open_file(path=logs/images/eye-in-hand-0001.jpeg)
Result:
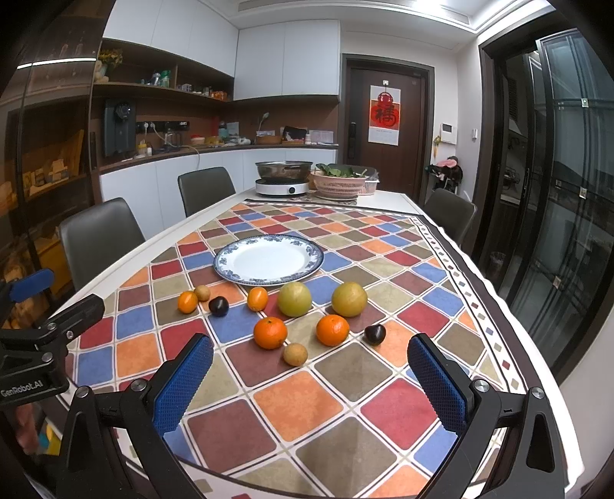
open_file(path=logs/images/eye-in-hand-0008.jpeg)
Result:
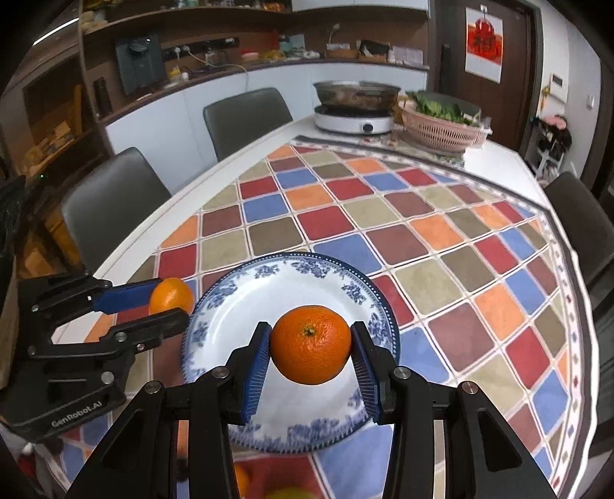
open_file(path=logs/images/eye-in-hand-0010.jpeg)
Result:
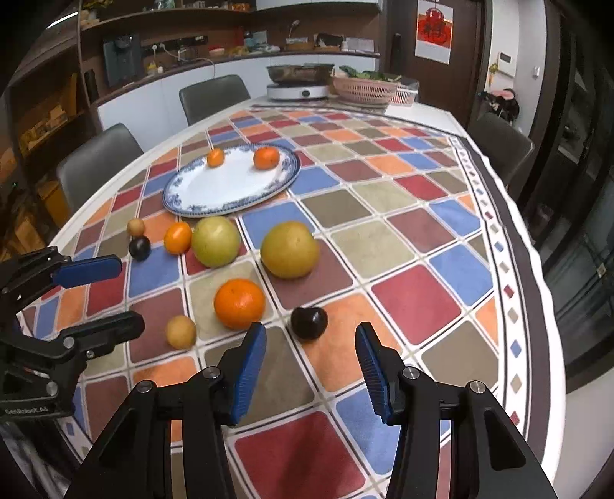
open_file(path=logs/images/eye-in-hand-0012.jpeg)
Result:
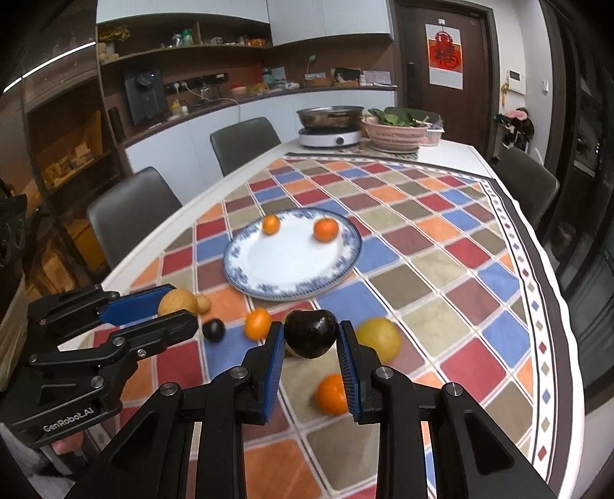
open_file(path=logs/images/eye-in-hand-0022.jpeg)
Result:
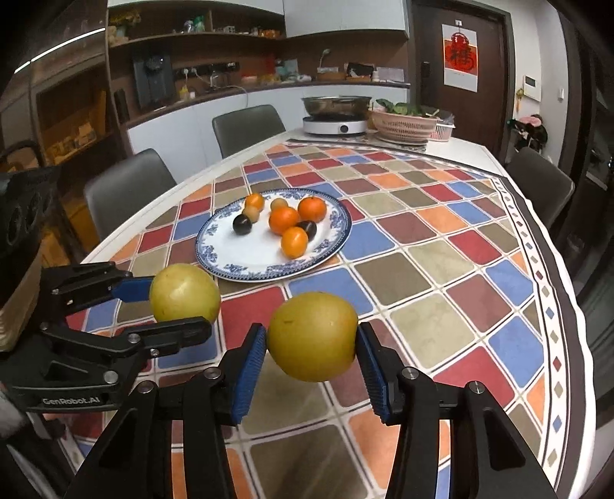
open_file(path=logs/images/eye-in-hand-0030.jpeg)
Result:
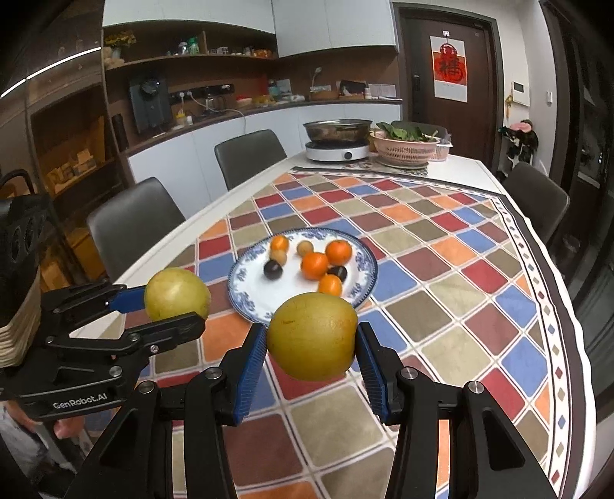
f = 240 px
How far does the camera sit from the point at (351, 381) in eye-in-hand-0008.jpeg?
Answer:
Approximately 191 mm.
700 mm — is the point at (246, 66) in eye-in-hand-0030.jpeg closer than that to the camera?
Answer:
No.
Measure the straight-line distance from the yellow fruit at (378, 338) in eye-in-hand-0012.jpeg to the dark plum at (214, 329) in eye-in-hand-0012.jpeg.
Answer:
That's roughly 180 mm.
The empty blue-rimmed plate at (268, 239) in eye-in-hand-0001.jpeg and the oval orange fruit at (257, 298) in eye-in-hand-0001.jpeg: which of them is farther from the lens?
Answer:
The empty blue-rimmed plate is deeper.
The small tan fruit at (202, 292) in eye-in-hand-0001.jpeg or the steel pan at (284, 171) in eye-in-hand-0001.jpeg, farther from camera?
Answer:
The steel pan, by depth.
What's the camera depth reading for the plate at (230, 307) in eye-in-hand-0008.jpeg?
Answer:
Close to 251 mm.
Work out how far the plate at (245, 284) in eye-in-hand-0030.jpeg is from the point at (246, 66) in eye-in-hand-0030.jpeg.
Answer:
Best guess: 2229 mm.
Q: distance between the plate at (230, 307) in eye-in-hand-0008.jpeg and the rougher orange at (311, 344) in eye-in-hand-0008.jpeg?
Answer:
Straight line: 176 mm.
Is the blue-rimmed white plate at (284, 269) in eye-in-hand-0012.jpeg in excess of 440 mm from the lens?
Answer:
No.
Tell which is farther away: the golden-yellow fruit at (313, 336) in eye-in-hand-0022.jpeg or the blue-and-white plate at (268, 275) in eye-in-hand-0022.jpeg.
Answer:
Looks like the blue-and-white plate.
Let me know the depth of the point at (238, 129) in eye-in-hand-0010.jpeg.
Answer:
Close to 507 mm.
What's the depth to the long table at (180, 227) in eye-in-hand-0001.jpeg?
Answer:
It's about 653 mm away.
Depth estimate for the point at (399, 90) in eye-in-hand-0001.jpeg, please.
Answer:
Roughly 1901 mm from the viewpoint.
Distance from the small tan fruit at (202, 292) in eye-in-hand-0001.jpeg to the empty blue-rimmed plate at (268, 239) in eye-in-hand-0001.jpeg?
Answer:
Around 241 mm.
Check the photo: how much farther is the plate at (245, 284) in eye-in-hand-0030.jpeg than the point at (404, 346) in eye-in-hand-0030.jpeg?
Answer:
About 96 mm further away.
